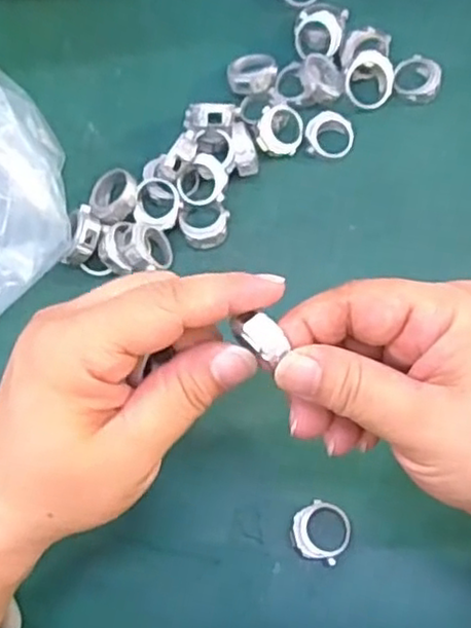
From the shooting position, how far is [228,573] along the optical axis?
305 mm

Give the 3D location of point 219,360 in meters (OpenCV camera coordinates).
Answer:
(-0.005, 0.016, 0.233)

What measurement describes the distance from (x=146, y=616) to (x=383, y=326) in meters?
0.175

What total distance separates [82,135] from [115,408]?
0.703 ft

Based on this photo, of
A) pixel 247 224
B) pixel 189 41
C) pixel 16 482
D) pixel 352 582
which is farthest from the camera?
pixel 189 41

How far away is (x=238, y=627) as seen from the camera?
0.297m

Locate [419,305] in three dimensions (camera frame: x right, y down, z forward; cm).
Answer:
(5.9, -0.3, 22.0)

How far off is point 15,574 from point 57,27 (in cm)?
31.7

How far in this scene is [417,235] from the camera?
359 mm

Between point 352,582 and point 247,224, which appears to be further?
point 247,224

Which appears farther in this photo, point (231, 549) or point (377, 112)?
point (377, 112)

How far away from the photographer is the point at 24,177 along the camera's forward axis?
12.17 inches

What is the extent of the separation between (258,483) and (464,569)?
0.333 ft

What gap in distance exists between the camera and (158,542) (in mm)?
311

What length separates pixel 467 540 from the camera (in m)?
0.300

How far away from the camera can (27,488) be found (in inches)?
8.62

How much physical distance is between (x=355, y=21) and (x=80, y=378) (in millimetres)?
294

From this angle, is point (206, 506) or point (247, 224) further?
point (247, 224)

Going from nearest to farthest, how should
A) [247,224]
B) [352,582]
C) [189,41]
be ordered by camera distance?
[352,582], [247,224], [189,41]

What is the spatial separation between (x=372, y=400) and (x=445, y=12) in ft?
0.953

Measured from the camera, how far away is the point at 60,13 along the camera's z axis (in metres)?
0.429

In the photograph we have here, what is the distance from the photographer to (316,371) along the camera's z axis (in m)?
0.224

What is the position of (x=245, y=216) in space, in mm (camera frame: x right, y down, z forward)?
(6, -51, 371)
